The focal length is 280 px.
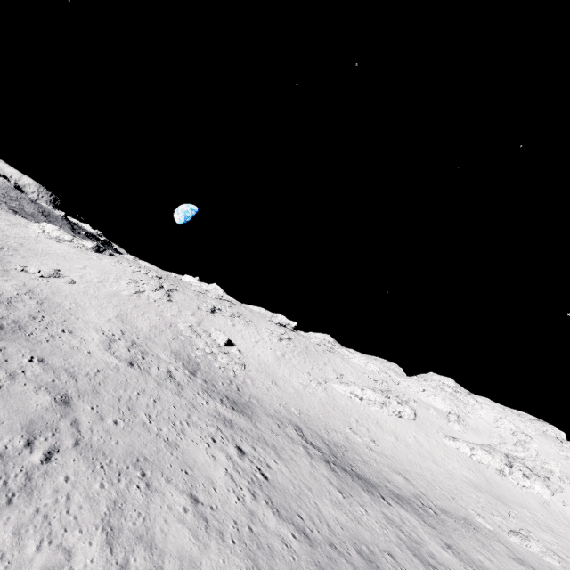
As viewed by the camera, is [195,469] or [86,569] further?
[195,469]

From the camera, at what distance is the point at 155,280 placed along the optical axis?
47469mm

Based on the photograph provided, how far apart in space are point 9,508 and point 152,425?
293 inches

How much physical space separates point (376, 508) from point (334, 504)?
4.25m

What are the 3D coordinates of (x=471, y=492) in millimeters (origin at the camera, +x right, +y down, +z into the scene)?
(19211, 21412, 29344)

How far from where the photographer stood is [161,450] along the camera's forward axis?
14664 millimetres

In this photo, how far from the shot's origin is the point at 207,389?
25.4 meters

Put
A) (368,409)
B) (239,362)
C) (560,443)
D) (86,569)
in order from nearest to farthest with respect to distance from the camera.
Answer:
1. (86,569)
2. (239,362)
3. (368,409)
4. (560,443)

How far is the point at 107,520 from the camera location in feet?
32.9

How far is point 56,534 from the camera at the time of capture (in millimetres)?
8938

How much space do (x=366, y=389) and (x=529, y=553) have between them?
69.1 ft

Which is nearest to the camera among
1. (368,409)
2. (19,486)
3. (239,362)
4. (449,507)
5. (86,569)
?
(86,569)

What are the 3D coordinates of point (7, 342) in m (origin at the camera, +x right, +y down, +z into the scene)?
(-16.73, 3.46, 17.19)

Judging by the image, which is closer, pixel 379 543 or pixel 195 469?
pixel 195 469

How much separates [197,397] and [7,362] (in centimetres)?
1190

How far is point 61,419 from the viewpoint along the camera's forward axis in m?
13.5

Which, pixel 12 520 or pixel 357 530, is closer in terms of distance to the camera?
pixel 12 520

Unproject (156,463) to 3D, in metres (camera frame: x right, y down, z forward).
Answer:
(-6.15, 8.53, 13.61)

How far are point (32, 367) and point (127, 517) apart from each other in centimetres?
1089

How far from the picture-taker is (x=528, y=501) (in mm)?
30984

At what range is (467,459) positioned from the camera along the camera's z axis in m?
35.6

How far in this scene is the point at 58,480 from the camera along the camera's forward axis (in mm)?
10594

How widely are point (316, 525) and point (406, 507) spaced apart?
11.9 m
